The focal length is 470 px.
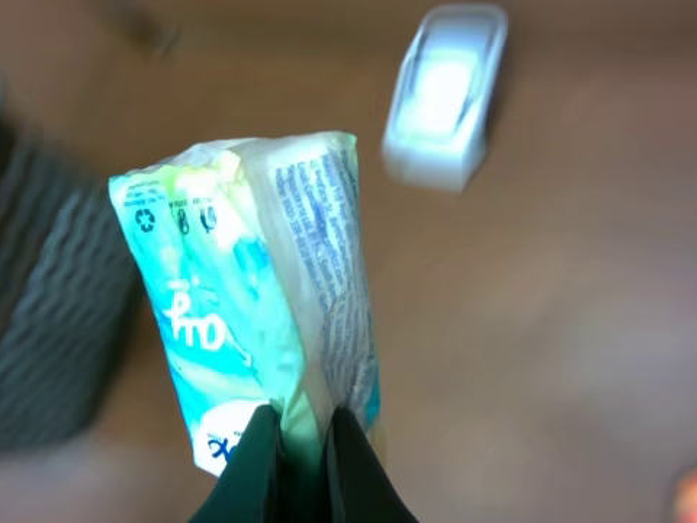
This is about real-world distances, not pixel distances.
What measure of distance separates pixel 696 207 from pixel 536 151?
13.9 centimetres

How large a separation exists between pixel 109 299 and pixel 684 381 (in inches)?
23.53

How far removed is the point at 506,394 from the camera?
16.80 inches

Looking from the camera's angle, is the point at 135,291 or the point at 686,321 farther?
the point at 135,291

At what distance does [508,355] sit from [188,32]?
0.726m

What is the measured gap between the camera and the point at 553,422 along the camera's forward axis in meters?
0.406

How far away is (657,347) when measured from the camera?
392 mm

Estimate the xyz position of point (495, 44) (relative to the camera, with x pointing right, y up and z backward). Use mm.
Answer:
(134, 198, -437)

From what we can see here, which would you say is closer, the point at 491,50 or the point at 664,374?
the point at 664,374

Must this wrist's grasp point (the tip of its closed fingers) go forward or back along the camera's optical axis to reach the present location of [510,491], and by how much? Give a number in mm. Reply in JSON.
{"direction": "forward", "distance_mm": 309}

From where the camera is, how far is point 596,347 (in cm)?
40.9

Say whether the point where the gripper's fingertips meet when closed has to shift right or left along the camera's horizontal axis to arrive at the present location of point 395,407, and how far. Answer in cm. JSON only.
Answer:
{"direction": "right", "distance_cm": 5.1}

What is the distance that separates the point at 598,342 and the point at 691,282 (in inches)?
3.32

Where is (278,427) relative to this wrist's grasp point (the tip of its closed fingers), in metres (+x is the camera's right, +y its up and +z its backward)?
(-0.006, 0.005, 0.012)

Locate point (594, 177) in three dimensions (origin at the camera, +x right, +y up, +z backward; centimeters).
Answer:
(22.6, 7.7, -44.7)

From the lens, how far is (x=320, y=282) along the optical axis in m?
0.093

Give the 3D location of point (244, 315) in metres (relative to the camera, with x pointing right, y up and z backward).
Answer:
(-0.019, -0.010, -0.084)

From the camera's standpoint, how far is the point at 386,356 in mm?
481

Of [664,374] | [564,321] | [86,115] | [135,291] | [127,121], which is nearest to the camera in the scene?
[664,374]

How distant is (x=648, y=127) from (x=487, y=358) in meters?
0.255

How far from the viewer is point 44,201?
47.3 centimetres

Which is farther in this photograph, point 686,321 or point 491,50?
point 491,50

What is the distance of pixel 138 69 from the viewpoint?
821mm

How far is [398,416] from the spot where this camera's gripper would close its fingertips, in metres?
0.386

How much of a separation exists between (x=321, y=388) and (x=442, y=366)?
38.6cm

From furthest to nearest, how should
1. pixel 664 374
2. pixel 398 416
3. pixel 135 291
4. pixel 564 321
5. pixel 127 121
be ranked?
pixel 127 121 > pixel 135 291 > pixel 398 416 > pixel 564 321 > pixel 664 374

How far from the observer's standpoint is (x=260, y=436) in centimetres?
7.9
